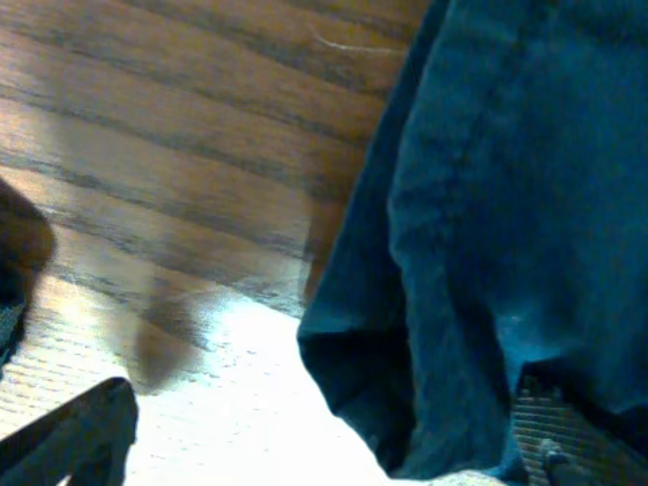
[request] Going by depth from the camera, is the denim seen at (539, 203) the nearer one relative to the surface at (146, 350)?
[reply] yes
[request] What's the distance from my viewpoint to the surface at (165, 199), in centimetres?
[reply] The surface at (165, 199) sits about 8.1cm away.
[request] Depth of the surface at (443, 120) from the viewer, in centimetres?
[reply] About 6.7cm.
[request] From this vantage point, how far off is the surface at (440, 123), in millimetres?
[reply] It's 67mm away.
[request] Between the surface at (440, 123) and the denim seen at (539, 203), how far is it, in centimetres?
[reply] Just about 2.2cm.
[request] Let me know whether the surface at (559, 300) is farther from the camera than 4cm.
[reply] yes
